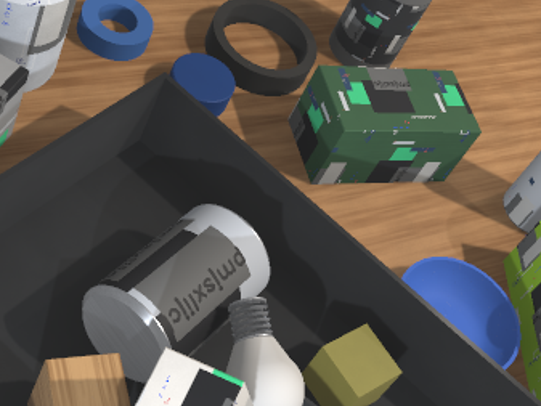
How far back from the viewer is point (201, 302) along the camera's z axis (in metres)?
0.69

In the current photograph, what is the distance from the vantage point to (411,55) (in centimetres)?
101.8

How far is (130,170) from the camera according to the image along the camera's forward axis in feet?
2.67

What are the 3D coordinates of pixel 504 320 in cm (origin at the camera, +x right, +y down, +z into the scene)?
(18.2, 9.1, 83.6)

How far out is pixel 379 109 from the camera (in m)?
0.85

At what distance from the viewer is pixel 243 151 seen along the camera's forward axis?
0.77 metres

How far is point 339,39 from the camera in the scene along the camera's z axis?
967 millimetres

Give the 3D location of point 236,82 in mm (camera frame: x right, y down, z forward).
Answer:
(-28, -101, 908)

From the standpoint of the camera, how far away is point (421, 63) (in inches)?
40.01

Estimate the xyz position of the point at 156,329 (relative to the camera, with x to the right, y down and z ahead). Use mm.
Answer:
(-68, 76, 662)

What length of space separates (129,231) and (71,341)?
99 millimetres

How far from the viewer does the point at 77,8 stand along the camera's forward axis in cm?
89.9

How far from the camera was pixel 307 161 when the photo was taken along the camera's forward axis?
87.8cm
